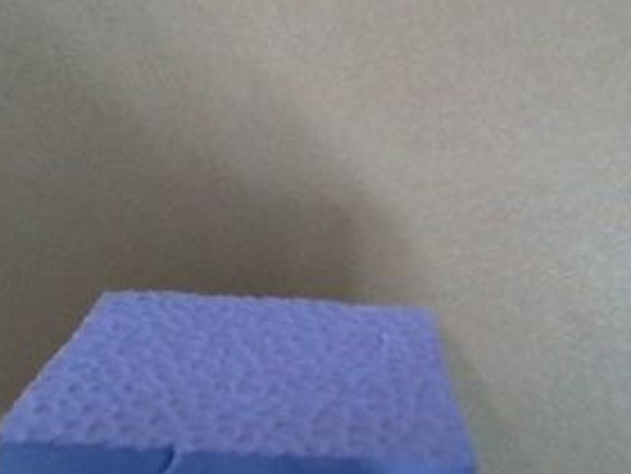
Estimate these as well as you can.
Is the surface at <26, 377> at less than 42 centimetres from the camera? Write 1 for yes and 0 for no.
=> 1
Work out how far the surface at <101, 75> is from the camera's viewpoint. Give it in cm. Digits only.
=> 17.5
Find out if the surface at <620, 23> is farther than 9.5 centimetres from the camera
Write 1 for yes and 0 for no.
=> 1
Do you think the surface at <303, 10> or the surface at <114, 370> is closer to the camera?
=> surface at <114, 370>
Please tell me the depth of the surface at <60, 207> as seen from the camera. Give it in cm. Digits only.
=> 18.1
